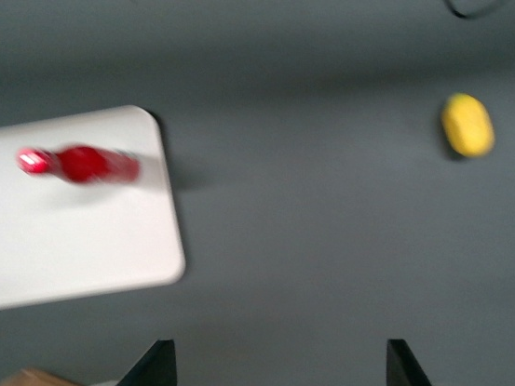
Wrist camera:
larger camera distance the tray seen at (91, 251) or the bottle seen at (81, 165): The tray
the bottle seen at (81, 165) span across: 44 millimeters
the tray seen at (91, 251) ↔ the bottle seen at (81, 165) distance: 199 millimeters
